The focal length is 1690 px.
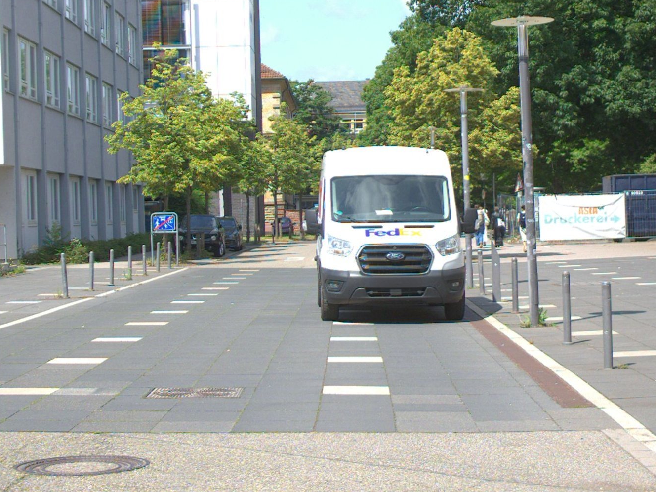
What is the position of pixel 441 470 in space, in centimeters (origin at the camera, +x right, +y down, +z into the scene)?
(66, 130, 986)

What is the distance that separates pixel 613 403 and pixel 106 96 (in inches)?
2318

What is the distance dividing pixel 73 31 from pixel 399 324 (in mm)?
41969

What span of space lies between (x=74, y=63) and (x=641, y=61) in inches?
934

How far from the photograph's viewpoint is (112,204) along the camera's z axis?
71715 millimetres

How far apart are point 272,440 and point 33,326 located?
11.4m

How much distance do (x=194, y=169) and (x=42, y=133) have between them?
703cm

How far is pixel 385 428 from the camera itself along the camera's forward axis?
38.2 ft

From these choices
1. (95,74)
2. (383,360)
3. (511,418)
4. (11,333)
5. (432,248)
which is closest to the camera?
(511,418)

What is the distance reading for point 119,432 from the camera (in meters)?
11.6

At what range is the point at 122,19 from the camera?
7625 centimetres

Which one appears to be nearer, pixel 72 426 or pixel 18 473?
pixel 18 473

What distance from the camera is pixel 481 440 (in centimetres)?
1114

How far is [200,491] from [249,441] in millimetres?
1859

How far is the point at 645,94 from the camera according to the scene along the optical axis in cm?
6936

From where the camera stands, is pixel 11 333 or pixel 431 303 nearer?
pixel 11 333

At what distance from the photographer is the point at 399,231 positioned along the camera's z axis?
22746 millimetres

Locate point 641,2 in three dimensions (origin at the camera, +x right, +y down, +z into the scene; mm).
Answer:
(13042, -10049, 70443)

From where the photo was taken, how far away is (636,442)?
35.5 feet

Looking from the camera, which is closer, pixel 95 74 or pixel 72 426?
pixel 72 426

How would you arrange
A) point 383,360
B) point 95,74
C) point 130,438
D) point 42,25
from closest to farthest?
point 130,438
point 383,360
point 42,25
point 95,74

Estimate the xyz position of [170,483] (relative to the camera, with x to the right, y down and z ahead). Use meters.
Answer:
(-0.87, 1.31, 9.36)

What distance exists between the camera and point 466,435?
446 inches
